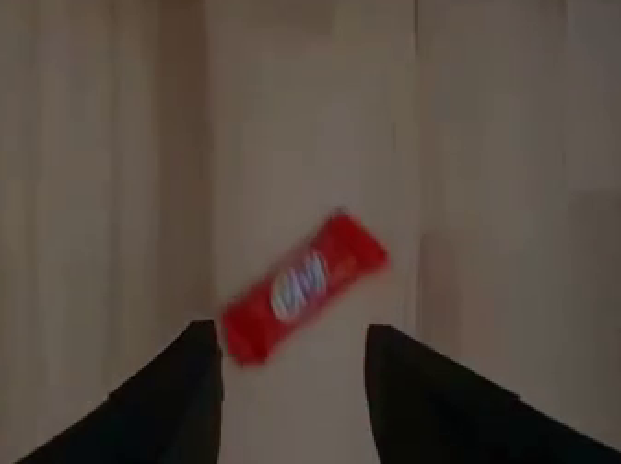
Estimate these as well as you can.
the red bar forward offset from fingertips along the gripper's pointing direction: 184 mm
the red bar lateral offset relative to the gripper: right: 17 mm
